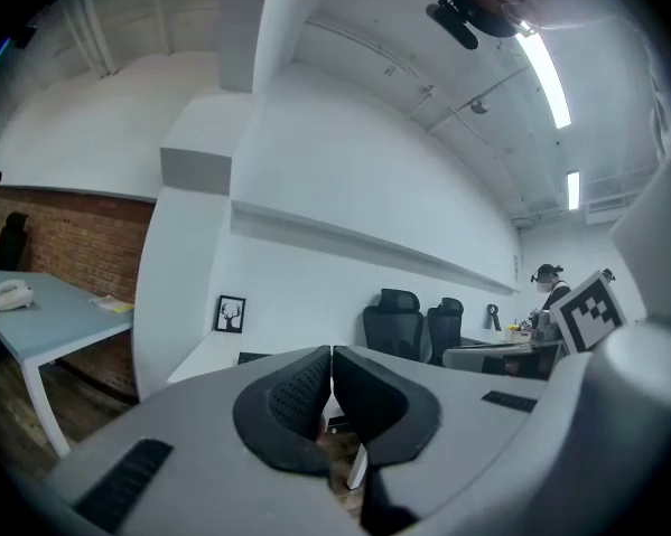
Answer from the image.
range the surface at (179, 255) to the surface at (356, 357) (cm) ... 95.1
the surface at (474, 176)/the surface at (339, 129) farther from lens ... surface at (474, 176)
viewer distance to the surface at (179, 255) (cm) ... 64.2
depth at the surface at (356, 357) (cm) ... 9.1
